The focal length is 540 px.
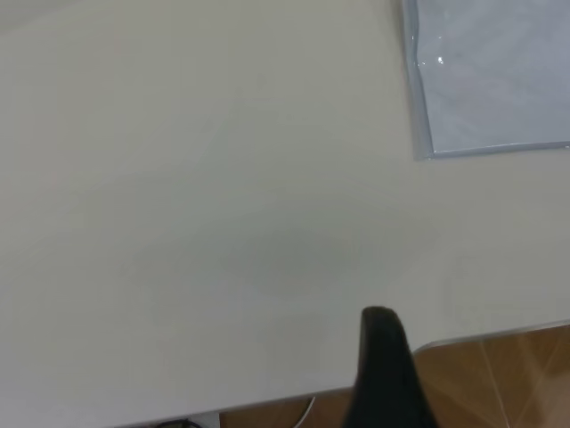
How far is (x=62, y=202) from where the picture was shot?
0.53 metres

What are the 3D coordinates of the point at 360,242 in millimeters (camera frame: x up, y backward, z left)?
(-20, -501, -64)

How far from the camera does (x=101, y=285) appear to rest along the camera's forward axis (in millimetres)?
494

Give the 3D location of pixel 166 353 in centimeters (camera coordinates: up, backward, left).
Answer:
(-11.3, -46.4, 10.6)

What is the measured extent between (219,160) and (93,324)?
0.634 feet

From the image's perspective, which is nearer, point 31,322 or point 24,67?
point 31,322

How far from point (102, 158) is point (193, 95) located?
115 millimetres

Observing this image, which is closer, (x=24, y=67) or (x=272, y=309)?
(x=272, y=309)

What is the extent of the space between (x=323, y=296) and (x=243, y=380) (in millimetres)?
98

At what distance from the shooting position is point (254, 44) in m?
0.61

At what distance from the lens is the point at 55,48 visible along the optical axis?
24.47 inches

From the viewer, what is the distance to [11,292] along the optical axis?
49.5 centimetres

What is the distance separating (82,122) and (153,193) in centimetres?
12.0

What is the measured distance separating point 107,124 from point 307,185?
22.2cm

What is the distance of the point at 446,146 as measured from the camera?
536 mm

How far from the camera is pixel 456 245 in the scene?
1.623ft

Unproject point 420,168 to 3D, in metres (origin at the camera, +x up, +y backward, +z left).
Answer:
(0.050, -0.531, -0.126)

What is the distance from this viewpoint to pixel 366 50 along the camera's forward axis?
597 mm

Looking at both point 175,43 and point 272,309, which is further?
point 175,43

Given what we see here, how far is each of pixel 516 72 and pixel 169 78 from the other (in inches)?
14.33

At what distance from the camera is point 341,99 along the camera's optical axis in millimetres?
571
